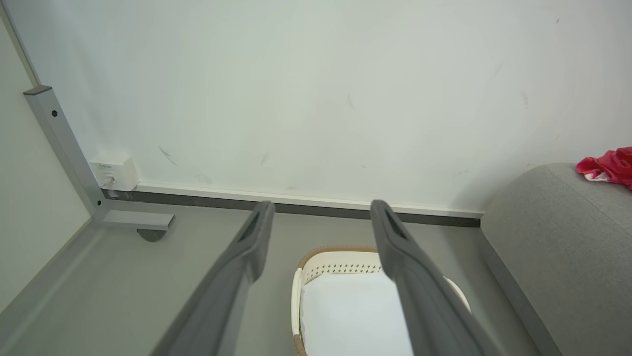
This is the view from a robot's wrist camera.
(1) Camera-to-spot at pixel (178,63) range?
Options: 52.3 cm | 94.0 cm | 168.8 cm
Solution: 52.3 cm
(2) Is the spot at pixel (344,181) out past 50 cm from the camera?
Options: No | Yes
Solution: Yes
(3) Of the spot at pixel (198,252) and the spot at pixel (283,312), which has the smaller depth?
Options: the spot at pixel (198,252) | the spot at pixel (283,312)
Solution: the spot at pixel (283,312)
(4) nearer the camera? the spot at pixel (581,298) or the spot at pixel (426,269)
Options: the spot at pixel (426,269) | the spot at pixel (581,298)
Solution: the spot at pixel (426,269)
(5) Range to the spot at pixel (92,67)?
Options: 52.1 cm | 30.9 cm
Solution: 52.1 cm
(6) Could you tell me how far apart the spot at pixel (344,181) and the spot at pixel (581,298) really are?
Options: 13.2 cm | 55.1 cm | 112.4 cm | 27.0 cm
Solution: 55.1 cm
